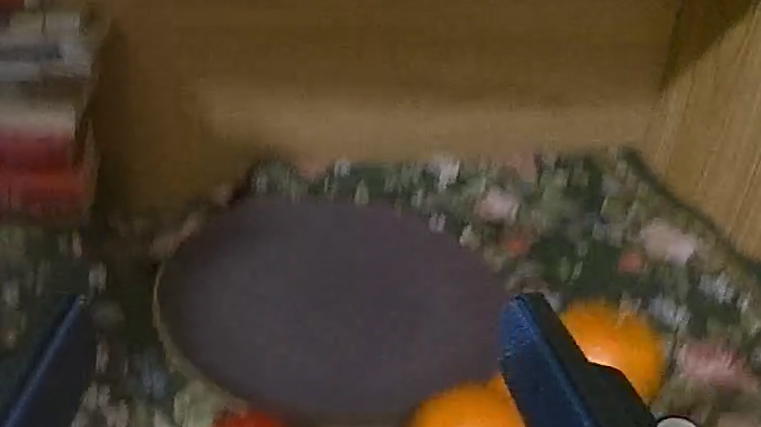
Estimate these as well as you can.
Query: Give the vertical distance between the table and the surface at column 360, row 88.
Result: Its height is 6.3 cm.
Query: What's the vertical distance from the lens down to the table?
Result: It's 22.9 cm up.
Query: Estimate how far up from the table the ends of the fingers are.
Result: I'd estimate 14.5 cm.
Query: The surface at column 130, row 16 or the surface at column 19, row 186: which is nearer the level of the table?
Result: It's the surface at column 19, row 186.
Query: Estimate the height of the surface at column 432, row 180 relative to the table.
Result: Its height is 0.0 cm.
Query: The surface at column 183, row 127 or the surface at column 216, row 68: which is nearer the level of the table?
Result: It's the surface at column 183, row 127.
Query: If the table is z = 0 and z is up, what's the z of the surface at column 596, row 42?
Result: It's 11.5 cm up.
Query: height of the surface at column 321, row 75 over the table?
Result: It's 7.2 cm up.
